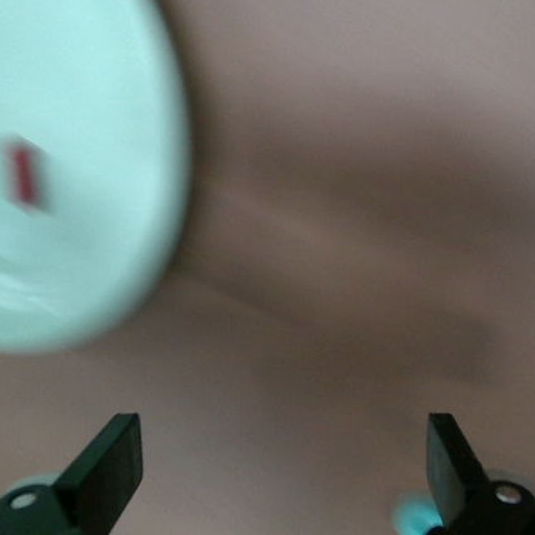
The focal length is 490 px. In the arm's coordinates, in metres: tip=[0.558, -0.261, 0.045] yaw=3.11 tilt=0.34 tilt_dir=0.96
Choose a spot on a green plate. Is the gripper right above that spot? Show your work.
Green plate: pixel (53, 140)
Spot straight below the gripper: (314, 339)
Offset right in the picture ≈ -0.105 m
Offset up in the picture ≈ 0.087 m
Picture right, in the arm's axes = (cos(yaw), sin(yaw)) = (cos(3.11), sin(3.11)) = (-1.000, 0.032)
Picture up, in the arm's axes = (-sin(yaw), cos(yaw)) = (-0.032, -1.000)
Move = offset right × picture right + offset up × picture up = -0.105 × (-1.000, 0.032) + 0.087 × (-0.032, -1.000) = (0.102, -0.090) m
Target = tip + move = (0.558, -0.261) + (0.102, -0.090) = (0.660, -0.351) m
Length of the move = √(0.102² + (-0.090)²) = 0.136 m
Lined up (within 0.02 m)? 0.136 ≥ 0.02, so no
